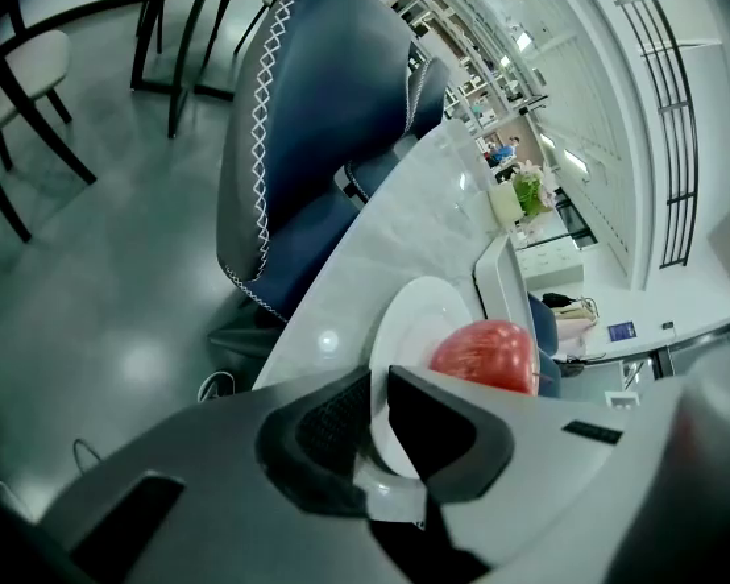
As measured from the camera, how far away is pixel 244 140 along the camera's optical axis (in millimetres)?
93

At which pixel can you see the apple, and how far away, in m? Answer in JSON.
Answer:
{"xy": [485, 353], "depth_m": 0.115}

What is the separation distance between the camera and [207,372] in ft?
2.097

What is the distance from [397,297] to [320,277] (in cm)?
5.1

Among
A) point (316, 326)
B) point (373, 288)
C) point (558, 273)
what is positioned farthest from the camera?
point (558, 273)

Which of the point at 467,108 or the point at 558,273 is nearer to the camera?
the point at 467,108

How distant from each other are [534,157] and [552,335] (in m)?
6.046

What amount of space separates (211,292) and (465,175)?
3.073ft

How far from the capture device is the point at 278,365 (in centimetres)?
8.3

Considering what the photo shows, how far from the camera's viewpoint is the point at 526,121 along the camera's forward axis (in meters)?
3.221

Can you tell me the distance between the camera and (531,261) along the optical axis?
3.237 m

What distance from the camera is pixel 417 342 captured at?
0.140 meters

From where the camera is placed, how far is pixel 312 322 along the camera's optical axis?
0.097m

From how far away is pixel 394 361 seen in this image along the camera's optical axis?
0.125 metres

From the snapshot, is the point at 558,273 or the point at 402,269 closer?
the point at 402,269

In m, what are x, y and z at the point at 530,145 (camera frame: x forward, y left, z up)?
(3.513, -4.414, 3.862)

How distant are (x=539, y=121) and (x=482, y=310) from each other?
22.455 ft

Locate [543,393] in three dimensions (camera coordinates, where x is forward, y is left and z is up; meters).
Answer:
(0.459, -0.546, -0.332)
